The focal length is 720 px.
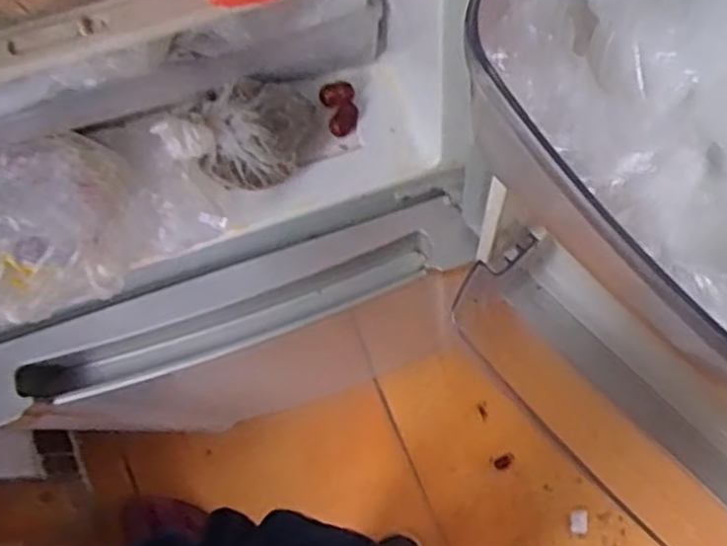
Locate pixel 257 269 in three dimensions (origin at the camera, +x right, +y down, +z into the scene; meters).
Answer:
(-0.096, -0.004, 0.692)

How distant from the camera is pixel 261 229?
664 millimetres

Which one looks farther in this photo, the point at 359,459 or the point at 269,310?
the point at 359,459

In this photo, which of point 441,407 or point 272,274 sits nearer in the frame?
point 272,274

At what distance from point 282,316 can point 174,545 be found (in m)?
0.416

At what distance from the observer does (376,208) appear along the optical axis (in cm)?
68.0

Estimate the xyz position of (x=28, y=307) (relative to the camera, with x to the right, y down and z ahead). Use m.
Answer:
(-0.278, 0.029, 0.644)

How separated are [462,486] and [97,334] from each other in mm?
794

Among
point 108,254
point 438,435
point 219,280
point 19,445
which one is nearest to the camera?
point 108,254

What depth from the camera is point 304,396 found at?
1327 millimetres

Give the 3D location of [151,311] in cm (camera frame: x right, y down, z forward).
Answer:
(-19.2, 3.5, 69.3)

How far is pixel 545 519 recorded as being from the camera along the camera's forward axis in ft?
4.034

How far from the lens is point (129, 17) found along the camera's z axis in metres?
0.487

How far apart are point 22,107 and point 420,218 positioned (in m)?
0.333

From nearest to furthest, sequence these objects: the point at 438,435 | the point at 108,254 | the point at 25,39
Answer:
the point at 25,39, the point at 108,254, the point at 438,435

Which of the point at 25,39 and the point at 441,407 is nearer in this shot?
the point at 25,39

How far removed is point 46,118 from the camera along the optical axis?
1.872 feet

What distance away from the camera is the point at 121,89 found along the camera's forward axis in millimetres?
564

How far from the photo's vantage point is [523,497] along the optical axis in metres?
1.256

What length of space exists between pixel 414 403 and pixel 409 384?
1.39 inches

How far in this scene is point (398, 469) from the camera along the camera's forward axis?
1.314 m

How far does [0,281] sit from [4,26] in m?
0.227

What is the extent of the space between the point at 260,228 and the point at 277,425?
0.736m
